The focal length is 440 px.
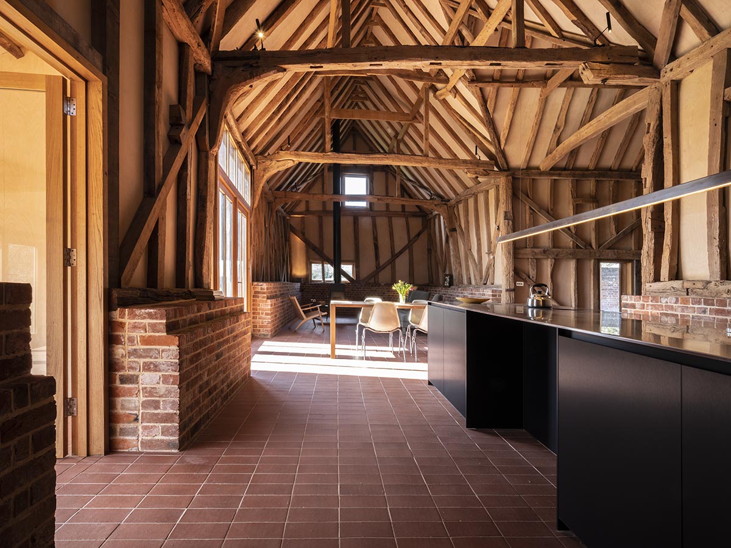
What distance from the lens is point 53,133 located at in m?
2.54

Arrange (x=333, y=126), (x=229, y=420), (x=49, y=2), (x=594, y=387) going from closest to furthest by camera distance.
(x=594, y=387), (x=49, y=2), (x=229, y=420), (x=333, y=126)

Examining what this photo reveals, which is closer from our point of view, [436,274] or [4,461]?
[4,461]

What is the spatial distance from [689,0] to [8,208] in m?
5.95

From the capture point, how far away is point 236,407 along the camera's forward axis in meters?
3.75

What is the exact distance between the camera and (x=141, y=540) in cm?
181

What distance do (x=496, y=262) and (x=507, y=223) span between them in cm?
104

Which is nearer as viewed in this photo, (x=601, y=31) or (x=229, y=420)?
(x=229, y=420)

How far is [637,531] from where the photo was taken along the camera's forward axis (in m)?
1.43

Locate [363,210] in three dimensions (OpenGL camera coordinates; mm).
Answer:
(-52, 2138, -14812)

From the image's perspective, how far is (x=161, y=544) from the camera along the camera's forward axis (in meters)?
1.79

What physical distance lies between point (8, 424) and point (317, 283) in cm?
1361

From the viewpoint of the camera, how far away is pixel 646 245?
5.01 m

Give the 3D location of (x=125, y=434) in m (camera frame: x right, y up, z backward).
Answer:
(-1.51, -1.01, -2.74)

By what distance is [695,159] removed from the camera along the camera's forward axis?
442cm

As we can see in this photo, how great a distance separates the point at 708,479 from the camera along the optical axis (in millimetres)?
1162

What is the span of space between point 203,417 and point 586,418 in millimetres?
2641

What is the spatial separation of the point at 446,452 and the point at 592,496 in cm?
126

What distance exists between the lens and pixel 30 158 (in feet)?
9.23

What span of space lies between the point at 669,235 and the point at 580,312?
2.58 meters

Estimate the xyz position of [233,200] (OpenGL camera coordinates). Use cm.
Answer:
(-203, 113, -668)

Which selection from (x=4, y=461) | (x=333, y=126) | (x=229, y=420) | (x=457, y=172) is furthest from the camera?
(x=333, y=126)
